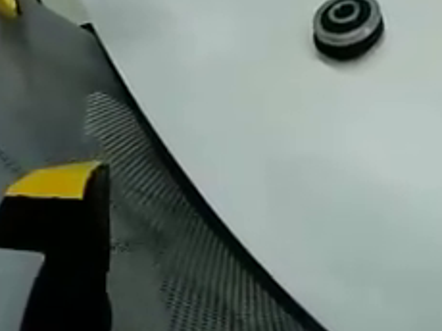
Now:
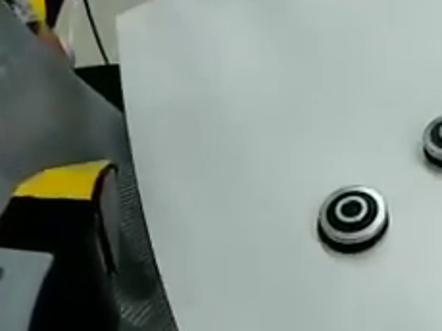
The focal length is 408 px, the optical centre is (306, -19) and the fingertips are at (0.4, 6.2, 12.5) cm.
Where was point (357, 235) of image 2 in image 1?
[353, 35]
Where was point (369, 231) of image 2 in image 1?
[365, 29]
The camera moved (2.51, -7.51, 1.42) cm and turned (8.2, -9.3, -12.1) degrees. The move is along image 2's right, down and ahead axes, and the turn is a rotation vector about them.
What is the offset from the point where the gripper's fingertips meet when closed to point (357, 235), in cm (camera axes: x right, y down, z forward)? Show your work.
In image 1: (353, 35)
Lens distortion: too large to triangulate
Depth ≈ 19.9 cm
Right of the camera ≈ 2.9 cm
Down from the camera ≈ 14.5 cm
Offset = (right, down, depth) - fingertips = (2.9, 14.5, 19.9) - (0.4, 6.2, 12.5) = (2.5, 8.3, 7.4) cm
If I closed now, would that point be between the fingertips? no
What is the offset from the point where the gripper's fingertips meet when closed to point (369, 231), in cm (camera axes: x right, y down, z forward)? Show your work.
In image 1: (365, 29)
Lens distortion: too large to triangulate
Depth ≈ 20.0 cm
Right of the camera ≈ 3.6 cm
Down from the camera ≈ 14.3 cm
Offset = (right, down, depth) - fingertips = (3.6, 14.3, 20.0) - (0.4, 6.2, 12.5) = (3.2, 8.1, 7.5) cm
If I closed now, would that point be between the fingertips? no
